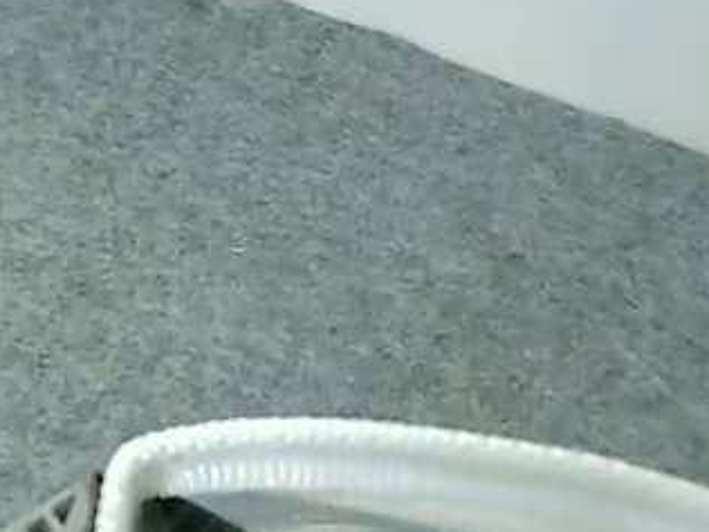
Q1. Given the point at (339, 104) and the point at (247, 286), return the one farther from the camera.
A1. The point at (339, 104).

Q2. Distance from the point at (496, 274) to the point at (339, 104)?
A2. Approx. 0.092m.

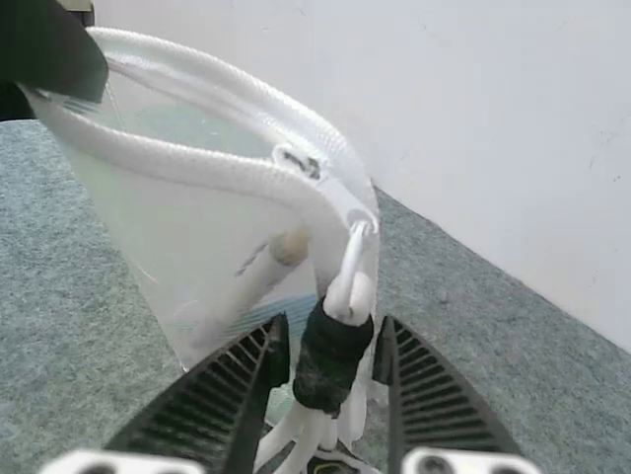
Q3. Given the white wall at (493, 118) and the metal slider at (297, 161), return the one farther from the camera.
A3. The white wall.

Q4. Distance from the white wall at (493, 118) to the metal slider at (297, 161)?
A4. Approx. 0.369m.

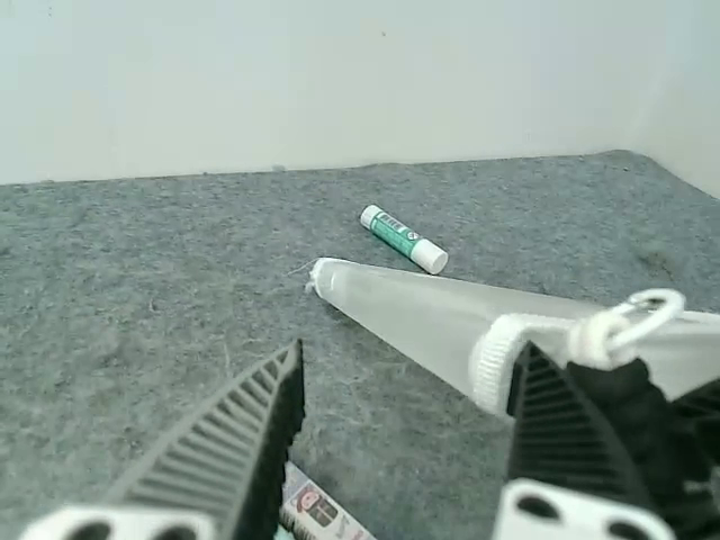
Q5. Given the pale wall at (339, 68) and the point at (150, 280), return the one farther from the camera.
A5. The pale wall at (339, 68).

Q6. Distance from the point at (546, 165) to the pale wall at (339, 68)?
A6. Approx. 0.229m.

